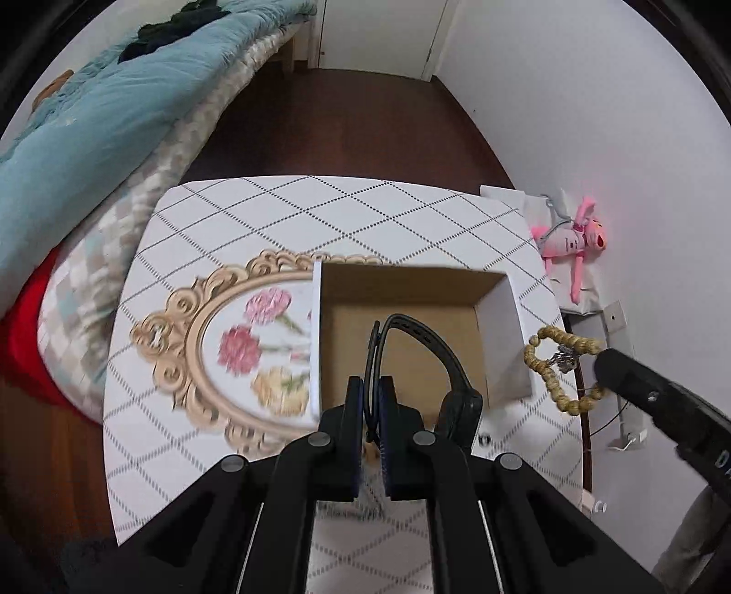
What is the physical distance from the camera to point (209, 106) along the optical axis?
0.412 meters

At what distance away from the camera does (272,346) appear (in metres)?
0.244

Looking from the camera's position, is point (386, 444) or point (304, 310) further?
point (304, 310)

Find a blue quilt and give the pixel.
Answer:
(91, 114)

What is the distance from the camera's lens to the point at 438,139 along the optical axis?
1186 millimetres

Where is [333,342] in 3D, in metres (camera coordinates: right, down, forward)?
(-0.032, 0.029, 0.253)

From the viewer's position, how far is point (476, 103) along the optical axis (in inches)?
45.04

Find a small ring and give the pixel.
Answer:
(483, 439)

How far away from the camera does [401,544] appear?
18.7cm

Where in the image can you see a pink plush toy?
[576,236]

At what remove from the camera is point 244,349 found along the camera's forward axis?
0.779ft

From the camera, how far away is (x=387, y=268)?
22.3cm

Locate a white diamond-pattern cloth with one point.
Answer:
[320, 214]

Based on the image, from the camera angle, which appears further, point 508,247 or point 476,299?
point 508,247

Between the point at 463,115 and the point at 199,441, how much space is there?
180.6cm

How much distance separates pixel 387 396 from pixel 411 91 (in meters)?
2.000

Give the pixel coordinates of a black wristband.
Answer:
[424,346]

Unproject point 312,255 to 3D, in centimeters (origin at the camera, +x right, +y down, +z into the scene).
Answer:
(-5.9, -5.8, 28.8)

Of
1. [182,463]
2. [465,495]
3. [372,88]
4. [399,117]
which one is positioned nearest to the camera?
[465,495]

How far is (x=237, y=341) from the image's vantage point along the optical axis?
23.9 cm

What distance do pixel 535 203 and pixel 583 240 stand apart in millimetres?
218

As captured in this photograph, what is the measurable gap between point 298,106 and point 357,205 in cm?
127.5

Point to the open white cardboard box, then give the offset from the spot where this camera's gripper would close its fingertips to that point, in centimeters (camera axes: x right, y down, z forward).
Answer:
(503, 320), offset (12.7, -2.6, 11.1)
